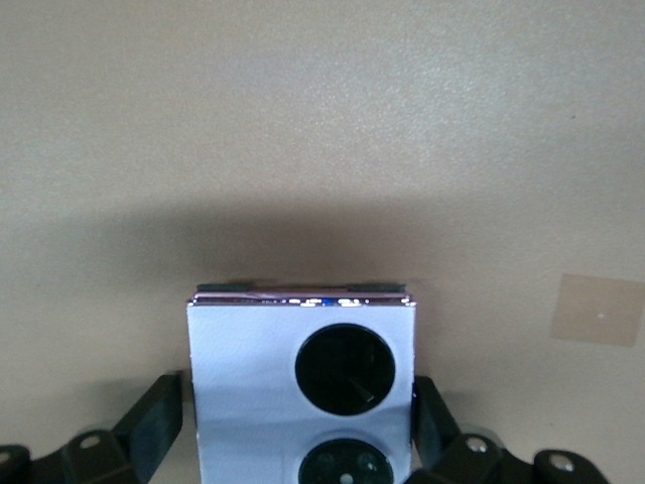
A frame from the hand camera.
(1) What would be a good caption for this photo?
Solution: A pale device with dark round lenses between black gripper fingers over a beige surface.
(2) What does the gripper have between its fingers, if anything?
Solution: It appears to be holding a pale white device with two round black circles on it.
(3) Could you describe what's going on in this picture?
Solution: A pale, bluish-white device with two big round black circles on its face sits between two black gripper fingers. Behind it is a plain beige surface with a soft shadow. A tan square patch shows on the right side.
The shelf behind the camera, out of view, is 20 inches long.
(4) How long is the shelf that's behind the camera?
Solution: 20 inches
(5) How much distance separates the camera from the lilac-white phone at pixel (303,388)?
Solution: approx. 5.0 inches
